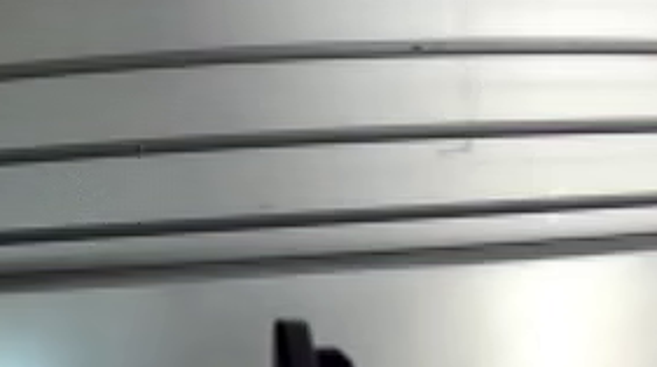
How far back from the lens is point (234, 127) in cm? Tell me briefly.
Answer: Looking through the camera, point (234, 127) is about 51.0 cm away.
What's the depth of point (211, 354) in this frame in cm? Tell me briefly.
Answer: From the lens, point (211, 354) is about 54.4 cm away.
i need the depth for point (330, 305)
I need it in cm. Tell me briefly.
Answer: From the lens, point (330, 305) is about 54.4 cm away.
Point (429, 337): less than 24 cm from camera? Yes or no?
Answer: no
